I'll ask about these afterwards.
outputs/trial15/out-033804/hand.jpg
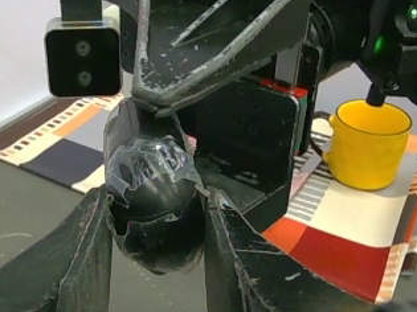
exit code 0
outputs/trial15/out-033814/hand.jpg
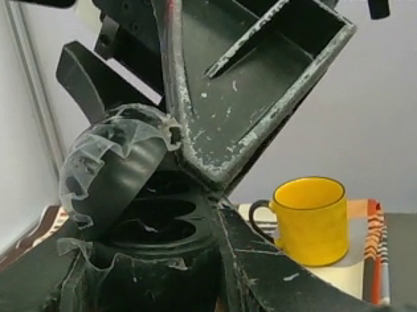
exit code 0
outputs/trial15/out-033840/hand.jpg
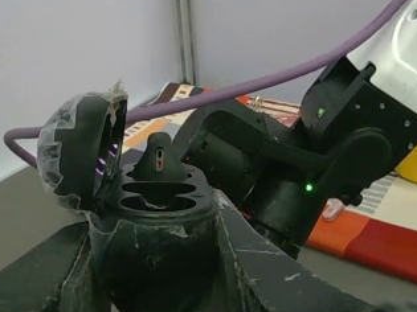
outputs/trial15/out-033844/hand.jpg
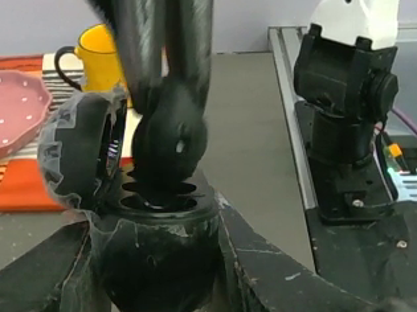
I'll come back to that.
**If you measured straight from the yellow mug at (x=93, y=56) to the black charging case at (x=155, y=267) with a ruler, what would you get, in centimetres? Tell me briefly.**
Somewhere around 55.3 centimetres.

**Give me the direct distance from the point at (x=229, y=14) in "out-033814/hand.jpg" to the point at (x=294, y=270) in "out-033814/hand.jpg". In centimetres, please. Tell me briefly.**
Approximately 10.6 centimetres.

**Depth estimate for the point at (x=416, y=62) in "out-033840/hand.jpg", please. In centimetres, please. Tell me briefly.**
About 33.4 centimetres from the camera.

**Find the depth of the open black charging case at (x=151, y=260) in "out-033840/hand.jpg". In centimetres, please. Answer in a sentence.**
Its depth is about 10.9 centimetres.

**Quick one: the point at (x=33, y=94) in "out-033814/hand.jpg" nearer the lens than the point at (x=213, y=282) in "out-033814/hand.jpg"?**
no

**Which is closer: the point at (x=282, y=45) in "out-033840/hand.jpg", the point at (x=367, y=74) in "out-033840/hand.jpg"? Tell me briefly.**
Going with the point at (x=367, y=74) in "out-033840/hand.jpg".

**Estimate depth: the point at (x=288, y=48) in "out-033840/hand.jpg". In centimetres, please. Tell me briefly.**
Roughly 94.4 centimetres.

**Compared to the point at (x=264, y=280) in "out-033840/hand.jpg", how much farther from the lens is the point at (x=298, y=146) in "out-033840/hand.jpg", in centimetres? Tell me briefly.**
Looks like 28.4 centimetres.

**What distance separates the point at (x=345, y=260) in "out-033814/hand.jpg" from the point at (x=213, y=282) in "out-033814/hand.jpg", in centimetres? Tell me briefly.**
Around 59.0 centimetres, point to point.

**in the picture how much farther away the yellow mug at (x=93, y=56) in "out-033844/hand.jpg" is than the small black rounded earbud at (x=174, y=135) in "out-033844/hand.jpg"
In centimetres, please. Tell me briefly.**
About 50.6 centimetres.

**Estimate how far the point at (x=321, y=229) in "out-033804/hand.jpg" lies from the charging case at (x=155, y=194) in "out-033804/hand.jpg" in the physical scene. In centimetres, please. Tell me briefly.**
Best guess: 50.0 centimetres.

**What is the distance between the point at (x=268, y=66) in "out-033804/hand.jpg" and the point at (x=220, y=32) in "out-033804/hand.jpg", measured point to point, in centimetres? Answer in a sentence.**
They're about 4.0 centimetres apart.

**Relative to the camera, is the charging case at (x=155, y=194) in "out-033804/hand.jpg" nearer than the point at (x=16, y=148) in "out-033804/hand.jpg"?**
yes

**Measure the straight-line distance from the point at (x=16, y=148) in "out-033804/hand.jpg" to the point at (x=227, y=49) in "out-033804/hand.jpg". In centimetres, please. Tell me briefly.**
Estimated: 62.2 centimetres.

